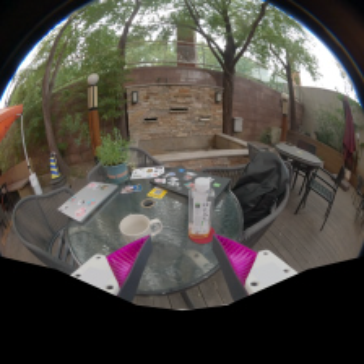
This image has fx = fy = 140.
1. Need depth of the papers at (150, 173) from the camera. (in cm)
About 79 cm
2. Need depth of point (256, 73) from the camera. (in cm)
About 292 cm
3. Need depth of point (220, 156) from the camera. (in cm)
About 218 cm
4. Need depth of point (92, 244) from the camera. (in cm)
About 36 cm
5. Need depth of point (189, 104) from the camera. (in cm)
About 307 cm
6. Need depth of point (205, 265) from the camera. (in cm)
About 32 cm
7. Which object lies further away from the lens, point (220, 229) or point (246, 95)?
Point (246, 95)
